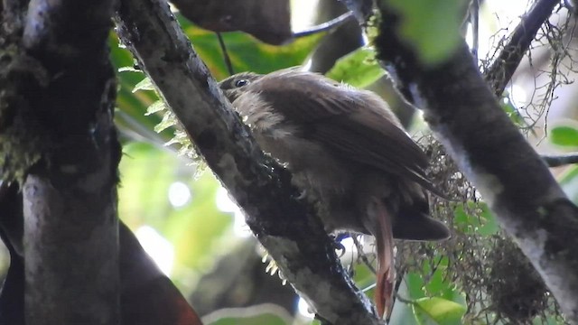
**depth of the brown bird at (343,158)
Use inches. Roughly is fine. Write numbers in words.**
Twenty-four inches.

**How far into the scene is the spot at pixel (102,34), counting from the camera? Use inches. Roughly is fine. Write numbers in words.**
Sixteen inches.

**Is the spot at pixel (137,210) nearer to the camera than the spot at pixel (40,28), or the other way round?**
The spot at pixel (40,28).

**How far into the scene is the spot at pixel (99,18), counting from the camera? Use inches. Roughly is fine. Write numbers in words.**
Sixteen inches.

**How much distance lies between the brown bird at (343,158) and the spot at pixel (102,34), point to point? Use inches. Roughly is fine. Write numbers in words.**
Nine inches.

